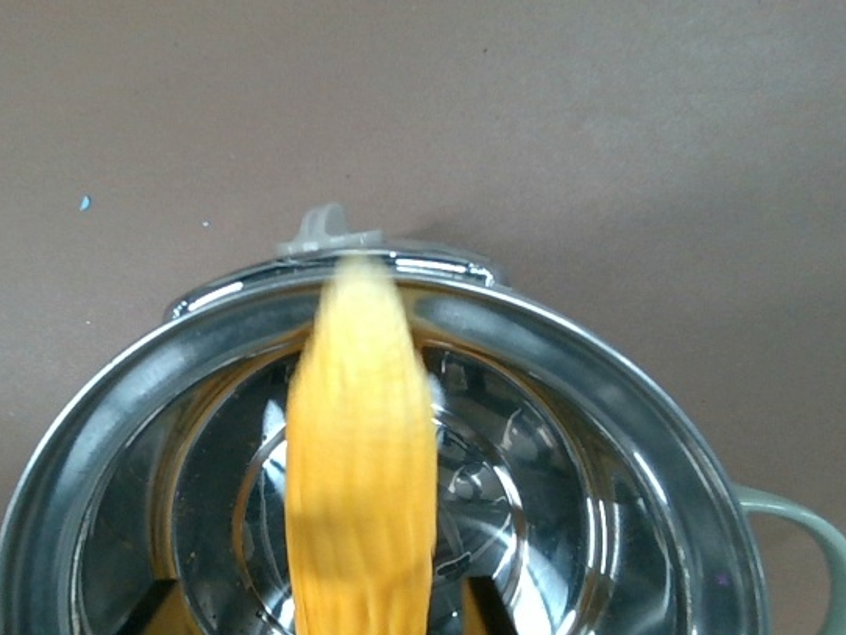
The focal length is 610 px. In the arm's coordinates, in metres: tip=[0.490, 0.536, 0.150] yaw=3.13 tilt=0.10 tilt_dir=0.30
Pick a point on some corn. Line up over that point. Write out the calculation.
Corn: at (358, 498)
Spot straight below the gripper: (336, 562)
Offset right in the image ≈ 0.008 m
Offset up in the image ≈ 0.021 m
Image right, in the arm's axes = (cos(yaw), sin(yaw)) = (cos(3.13), sin(3.13)) = (-1.000, 0.012)
Image up, in the arm's axes = (-sin(yaw), cos(yaw)) = (-0.012, -1.000)
Move = offset right × image right + offset up × image up = 0.008 × (-1.000, 0.012) + 0.021 × (-0.012, -1.000) = (-0.008, -0.021) m
New position = tip + move = (0.490, 0.536) + (-0.008, -0.021) = (0.482, 0.515) m
Length of the move = √((-0.008)² + (-0.021)²) = 0.022 m
Lined up already (within 0.02 m)? 0.022 ≥ 0.02, so no
